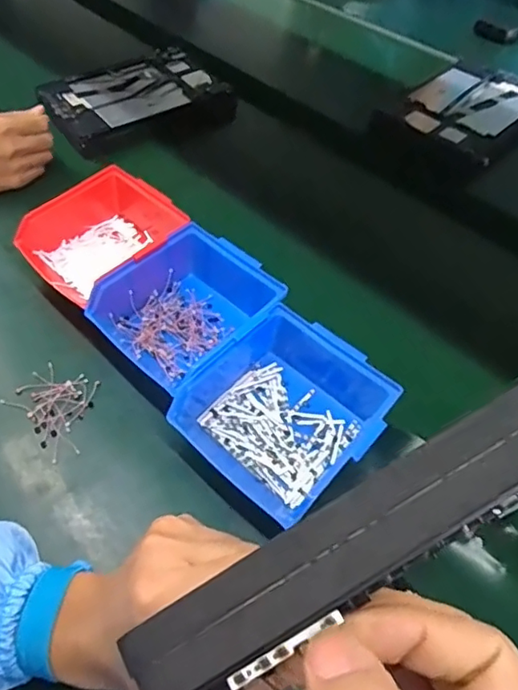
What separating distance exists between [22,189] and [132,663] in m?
0.578

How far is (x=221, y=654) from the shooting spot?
0.156 metres

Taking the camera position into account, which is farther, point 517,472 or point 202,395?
point 202,395

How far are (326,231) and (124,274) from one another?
52.0 centimetres

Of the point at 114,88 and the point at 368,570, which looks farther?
the point at 114,88

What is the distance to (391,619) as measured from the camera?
174 millimetres

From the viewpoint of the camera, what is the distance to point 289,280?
60.8cm

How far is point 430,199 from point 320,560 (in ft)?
2.617

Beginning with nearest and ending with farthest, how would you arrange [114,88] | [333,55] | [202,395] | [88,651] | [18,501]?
1. [88,651]
2. [18,501]
3. [202,395]
4. [114,88]
5. [333,55]

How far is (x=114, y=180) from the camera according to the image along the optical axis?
1.817ft

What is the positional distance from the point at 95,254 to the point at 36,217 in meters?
0.070

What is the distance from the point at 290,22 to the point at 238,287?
987 millimetres

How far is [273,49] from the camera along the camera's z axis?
1.322m

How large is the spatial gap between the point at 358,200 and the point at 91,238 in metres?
0.484

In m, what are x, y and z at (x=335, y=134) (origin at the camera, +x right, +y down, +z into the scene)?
(0.108, -0.318, 0.834)

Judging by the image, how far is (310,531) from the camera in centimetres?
16.7

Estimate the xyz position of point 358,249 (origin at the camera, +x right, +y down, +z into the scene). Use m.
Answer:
(0.156, -0.162, 0.936)

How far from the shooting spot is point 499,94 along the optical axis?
83.4cm

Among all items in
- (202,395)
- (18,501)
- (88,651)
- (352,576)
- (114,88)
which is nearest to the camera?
(352,576)

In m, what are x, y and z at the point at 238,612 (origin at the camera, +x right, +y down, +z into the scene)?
(-0.007, 0.074, 0.161)

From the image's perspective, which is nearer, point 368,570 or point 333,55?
point 368,570

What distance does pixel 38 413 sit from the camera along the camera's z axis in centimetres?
44.7

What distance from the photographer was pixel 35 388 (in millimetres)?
461
